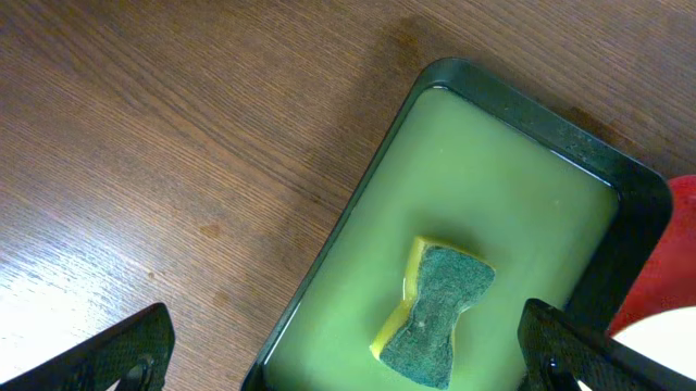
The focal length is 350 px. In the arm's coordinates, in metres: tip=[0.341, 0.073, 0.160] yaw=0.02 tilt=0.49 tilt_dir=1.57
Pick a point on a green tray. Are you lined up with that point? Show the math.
Green tray: at (489, 163)
Spot straight below the gripper: (344, 250)
Gap right in the picture ≈ 0.106 m
Gap up in the picture ≈ 0.065 m
Picture right, in the arm's axes = (cos(yaw), sin(yaw)) = (cos(0.02), sin(0.02)) = (1.000, 0.020)
Picture up, in the arm's axes = (-sin(yaw), cos(yaw)) = (-0.020, 1.000)
Move = gap right × picture right + gap up × picture up = 0.106 × (1.000, 0.020) + 0.065 × (-0.020, 1.000) = (0.105, 0.067) m
Goal = tip + move = (0.341, 0.073) + (0.105, 0.067) = (0.446, 0.140) m
Distance to move = √(0.105² + 0.067²) = 0.125 m
Lined up (within 0.02 m)? 0.125 ≥ 0.02, so no
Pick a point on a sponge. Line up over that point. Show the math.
Sponge: at (435, 316)
Spot straight below the gripper: (344, 250)
Gap right in the picture ≈ 0.061 m
Gap up in the picture ≈ -0.041 m
Picture right, in the arm's axes = (cos(yaw), sin(yaw)) = (cos(0.02), sin(0.02)) = (1.000, 0.020)
Picture up, in the arm's axes = (-sin(yaw), cos(yaw)) = (-0.020, 1.000)
Move = gap right × picture right + gap up × picture up = 0.061 × (1.000, 0.020) + (-0.041) × (-0.020, 1.000) = (0.062, -0.040) m
Goal = tip + move = (0.341, 0.073) + (0.062, -0.040) = (0.403, 0.033) m
Distance to move = √(0.062² + (-0.040)²) = 0.074 m
Already lined up (within 0.02 m)? 0.074 ≥ 0.02, so no
